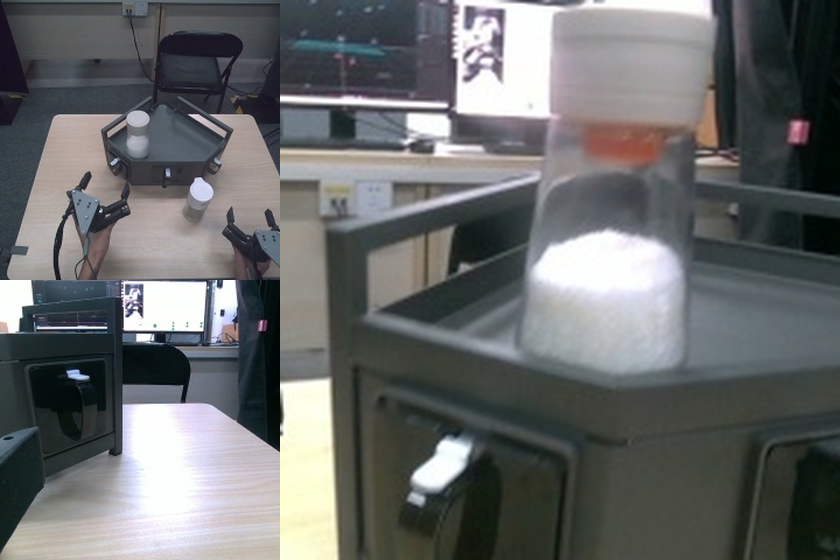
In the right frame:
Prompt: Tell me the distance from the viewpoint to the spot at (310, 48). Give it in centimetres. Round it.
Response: 165 cm.

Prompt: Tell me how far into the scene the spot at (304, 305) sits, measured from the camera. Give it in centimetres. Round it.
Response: Close to 152 cm.

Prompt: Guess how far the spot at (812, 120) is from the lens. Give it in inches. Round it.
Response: Its depth is about 59 in.

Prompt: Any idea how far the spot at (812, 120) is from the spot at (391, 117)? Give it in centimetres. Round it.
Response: It comes to 115 cm.

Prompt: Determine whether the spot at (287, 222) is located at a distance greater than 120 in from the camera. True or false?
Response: false

